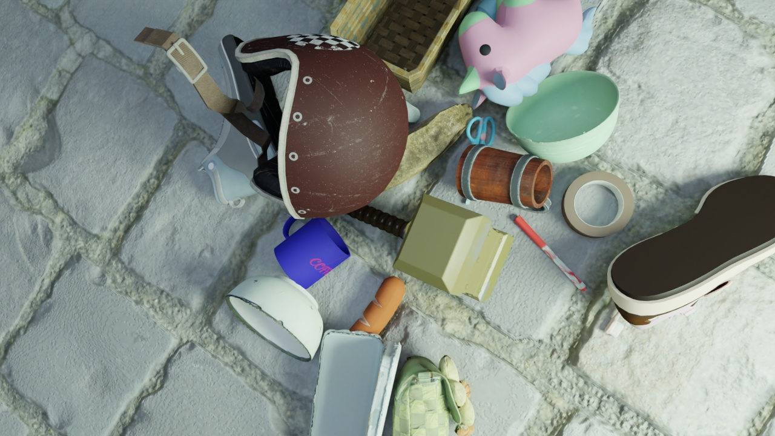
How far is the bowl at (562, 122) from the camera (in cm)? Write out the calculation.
Opposite edges: (505, 117), (617, 116)
Real size across the view ≈ 15.7 cm
Apparent size = √((617 - 505)² + (117 - 116)²) = 112 px
Focal length ≈ 560 px
Distance from the camera = focal length × real size / apparent size = 560 × 15.7 / 112 = 78.5 cm
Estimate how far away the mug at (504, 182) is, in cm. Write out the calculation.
Opposite edges: (457, 169), (552, 185)
Real size across the view ≈ 13.7 cm
Apparent size = √((552 - 457)² + (185 - 169)²) = 96 px
Distance from the camera = focal length × real size / apparent size = 560 × 13.7 / 96 = 79.9 cm
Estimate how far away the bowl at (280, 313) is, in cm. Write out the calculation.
Opposite edges: (234, 287), (318, 347)
Real size across the view ≈ 15.1 cm
Apparent size = √((318 - 234)² + (347 - 287)²) = 103 px
Distance from the camera = focal length × real size / apparent size = 560 × 15.1 / 103 = 82.1 cm
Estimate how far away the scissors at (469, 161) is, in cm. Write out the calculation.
Opposite edges: (477, 116), (467, 203)
Real size across the view ≈ 13.1 cm
Apparent size = √((477 - 467)² + (203 - 116)²) = 88 px
Distance from the camera = focal length × real size / apparent size = 560 × 13.1 / 88 = 83.4 cm
